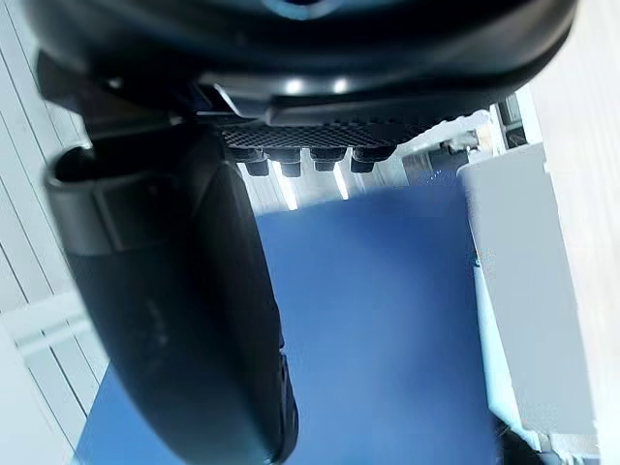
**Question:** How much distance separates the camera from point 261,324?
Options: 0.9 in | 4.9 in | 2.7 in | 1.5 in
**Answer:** 2.7 in

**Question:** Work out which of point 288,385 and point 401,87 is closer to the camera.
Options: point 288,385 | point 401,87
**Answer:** point 401,87

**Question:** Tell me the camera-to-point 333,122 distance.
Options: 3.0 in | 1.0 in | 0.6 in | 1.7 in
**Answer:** 3.0 in

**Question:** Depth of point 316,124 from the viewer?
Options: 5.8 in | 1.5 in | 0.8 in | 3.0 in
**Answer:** 3.0 in

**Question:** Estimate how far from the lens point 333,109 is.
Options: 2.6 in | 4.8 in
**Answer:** 2.6 in

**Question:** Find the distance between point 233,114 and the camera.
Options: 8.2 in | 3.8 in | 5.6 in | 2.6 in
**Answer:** 2.6 in

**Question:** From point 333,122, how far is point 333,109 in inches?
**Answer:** 0.3 in

